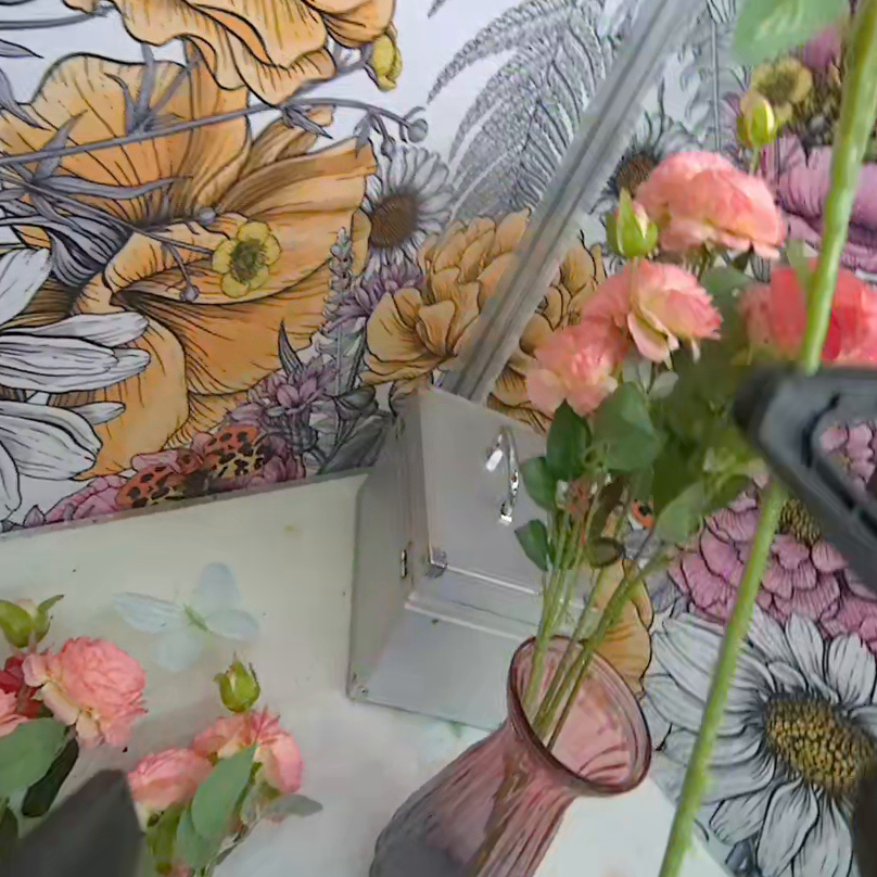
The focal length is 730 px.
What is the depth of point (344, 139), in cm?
59.2
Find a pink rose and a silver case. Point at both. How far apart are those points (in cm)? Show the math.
Pink rose: pixel (89, 676), depth ~ 45.5 cm
Silver case: pixel (444, 576), depth ~ 57.0 cm
Difference in the image plane ~ 21.3 cm
Depth difference = 57.0 - 45.5 = 11.5 cm
Straight-line distance = sqrt(difference in the image plane**2 + depth difference**2) = sqrt(21.3**2 + 11.5**2) = 24.2 cm
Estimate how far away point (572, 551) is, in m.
0.445
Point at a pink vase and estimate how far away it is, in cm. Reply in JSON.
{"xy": [466, 839], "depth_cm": 47.4}
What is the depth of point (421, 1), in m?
0.560
